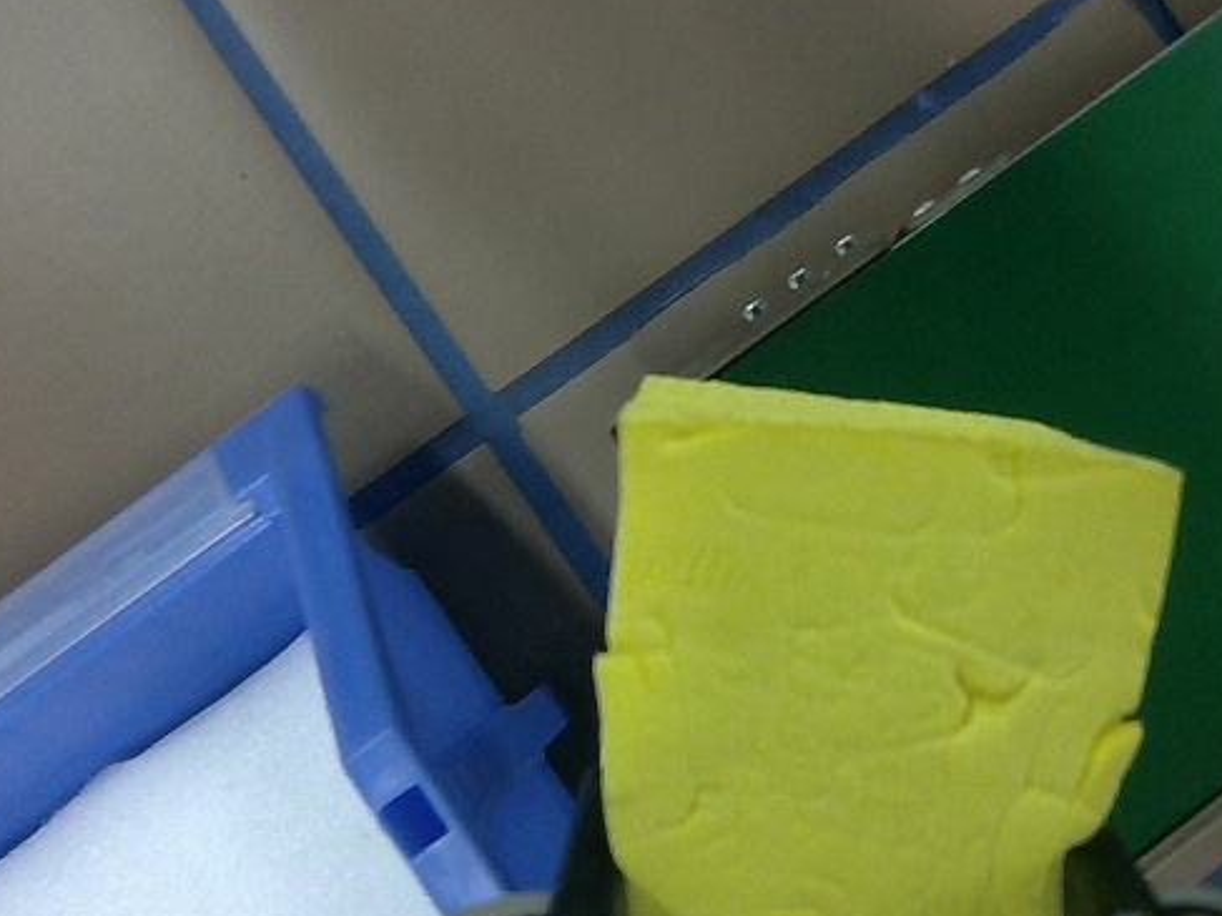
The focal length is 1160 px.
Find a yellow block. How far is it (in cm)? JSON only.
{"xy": [871, 663], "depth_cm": 11.8}
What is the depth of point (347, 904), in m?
0.303
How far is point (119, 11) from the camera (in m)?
0.364
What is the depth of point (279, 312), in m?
0.352
